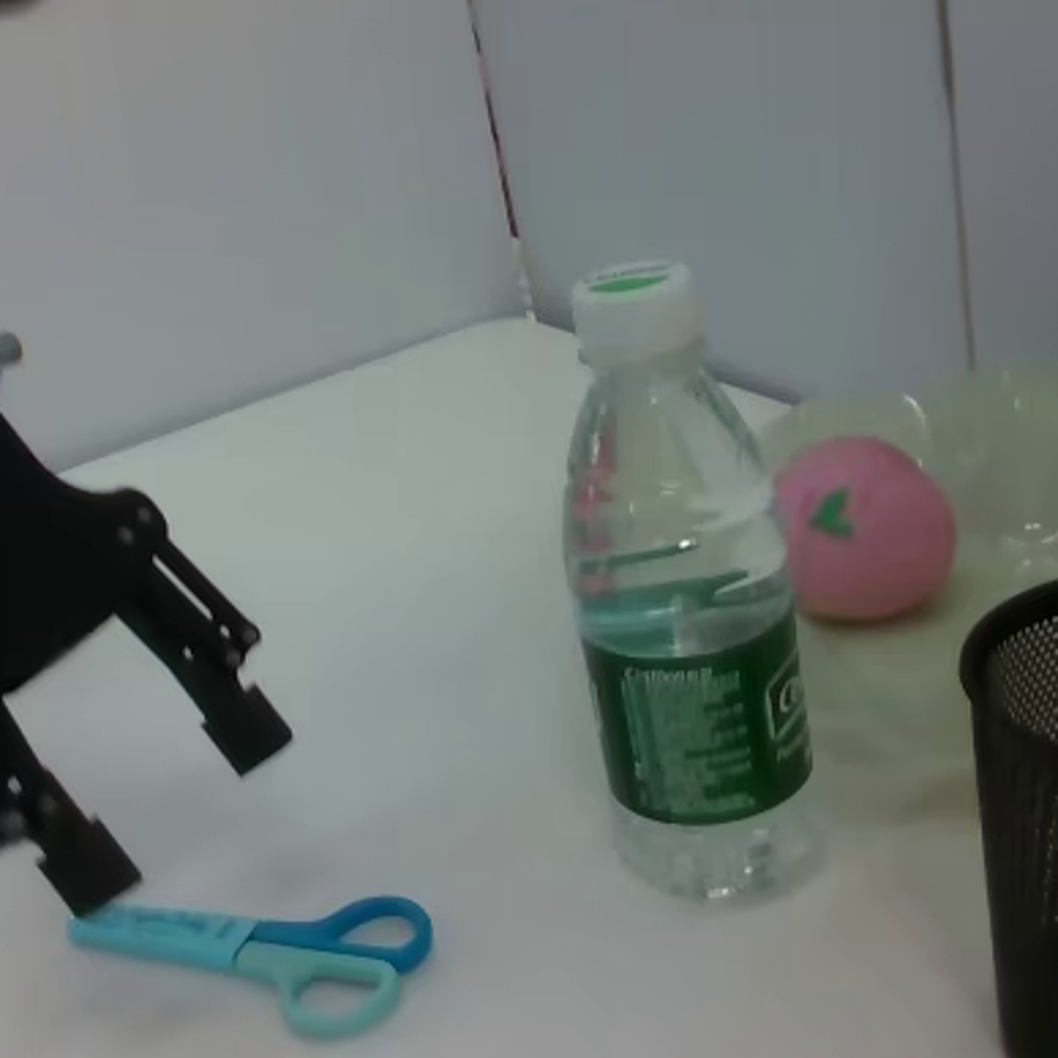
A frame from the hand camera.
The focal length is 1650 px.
(1) Guess the length of the bottle at <674, 543>. Report lengths in millimetres. Just the number.
Solution: 181
(2) distance from camera to the bottle at <674, 543>, in millimetres? Just the number.
Solution: 428
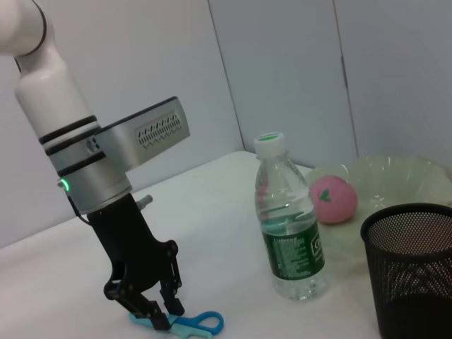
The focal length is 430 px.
(3) distance from camera to the bottle at <284, 206>, in millimetres? Just the number.
Solution: 422
